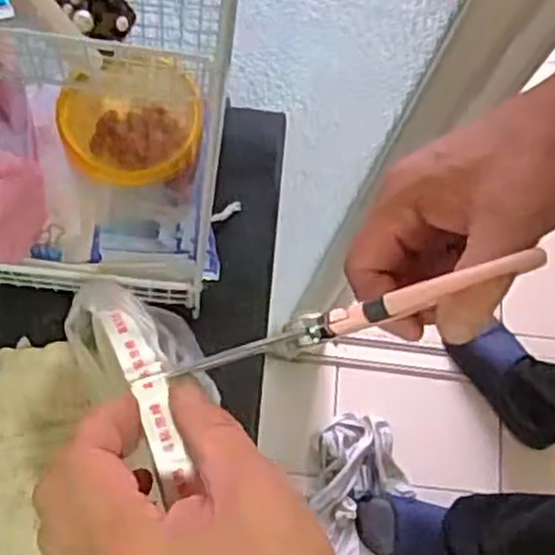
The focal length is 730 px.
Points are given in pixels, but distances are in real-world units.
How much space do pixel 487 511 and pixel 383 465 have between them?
9.57 inches

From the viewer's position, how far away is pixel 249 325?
0.535m

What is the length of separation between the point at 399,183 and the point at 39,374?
25.2cm

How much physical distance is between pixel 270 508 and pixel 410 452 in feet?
3.419

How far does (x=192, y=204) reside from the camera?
0.483m

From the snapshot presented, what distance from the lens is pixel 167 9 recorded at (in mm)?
468

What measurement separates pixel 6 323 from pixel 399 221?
285mm

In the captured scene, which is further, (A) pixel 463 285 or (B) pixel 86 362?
(B) pixel 86 362

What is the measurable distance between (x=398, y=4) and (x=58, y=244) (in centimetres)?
26.9

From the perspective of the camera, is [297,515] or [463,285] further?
[463,285]

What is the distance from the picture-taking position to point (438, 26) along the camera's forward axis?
51.6cm

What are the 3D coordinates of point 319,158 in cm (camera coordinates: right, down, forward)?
(3.6, -10.7, 69.9)

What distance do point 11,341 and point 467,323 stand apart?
1.018 feet

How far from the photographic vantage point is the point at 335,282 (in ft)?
3.054

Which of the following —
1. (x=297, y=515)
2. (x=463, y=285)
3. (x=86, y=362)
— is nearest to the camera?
(x=297, y=515)

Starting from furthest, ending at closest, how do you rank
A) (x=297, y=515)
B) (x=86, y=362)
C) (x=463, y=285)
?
(x=86, y=362) → (x=463, y=285) → (x=297, y=515)

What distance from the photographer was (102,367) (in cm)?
38.3

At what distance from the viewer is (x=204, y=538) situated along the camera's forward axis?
0.260m

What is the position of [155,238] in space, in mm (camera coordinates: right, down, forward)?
(-82, -24, 475)

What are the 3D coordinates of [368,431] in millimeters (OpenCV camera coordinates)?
(155, 273, 1277)

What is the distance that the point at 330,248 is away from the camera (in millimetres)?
871

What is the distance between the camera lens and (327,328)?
0.341 m
